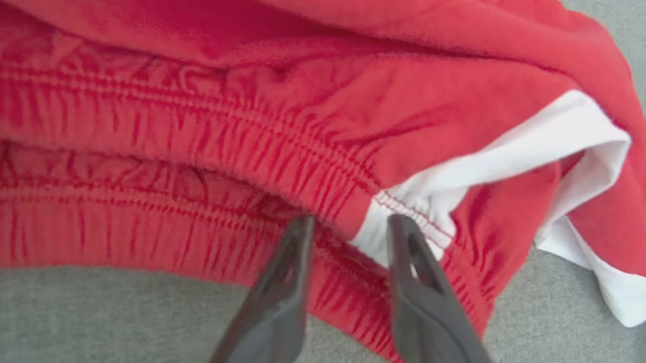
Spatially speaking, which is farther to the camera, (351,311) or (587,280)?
(587,280)

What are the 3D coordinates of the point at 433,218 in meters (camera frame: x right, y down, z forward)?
(0.028, 0.009, 0.115)

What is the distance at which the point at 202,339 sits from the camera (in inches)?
4.64

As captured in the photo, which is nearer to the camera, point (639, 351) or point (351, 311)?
point (351, 311)

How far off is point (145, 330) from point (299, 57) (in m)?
0.08

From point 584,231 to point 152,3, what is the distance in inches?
6.54

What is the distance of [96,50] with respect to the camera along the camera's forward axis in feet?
0.33

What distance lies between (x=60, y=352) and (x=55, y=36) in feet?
0.23

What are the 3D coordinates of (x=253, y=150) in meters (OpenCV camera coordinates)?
(-0.016, -0.007, 0.109)

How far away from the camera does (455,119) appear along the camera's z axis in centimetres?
11.4

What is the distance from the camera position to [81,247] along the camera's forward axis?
101 mm

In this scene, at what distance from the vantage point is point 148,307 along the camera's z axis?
0.11 meters

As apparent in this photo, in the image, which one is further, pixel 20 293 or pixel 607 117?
pixel 607 117

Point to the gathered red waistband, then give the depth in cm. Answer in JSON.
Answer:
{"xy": [122, 137], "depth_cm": 10.1}

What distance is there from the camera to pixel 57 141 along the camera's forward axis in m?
0.10

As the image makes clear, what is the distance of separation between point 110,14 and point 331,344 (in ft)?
0.34

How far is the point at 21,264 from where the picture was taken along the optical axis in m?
0.10

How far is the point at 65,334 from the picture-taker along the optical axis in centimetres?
10.4
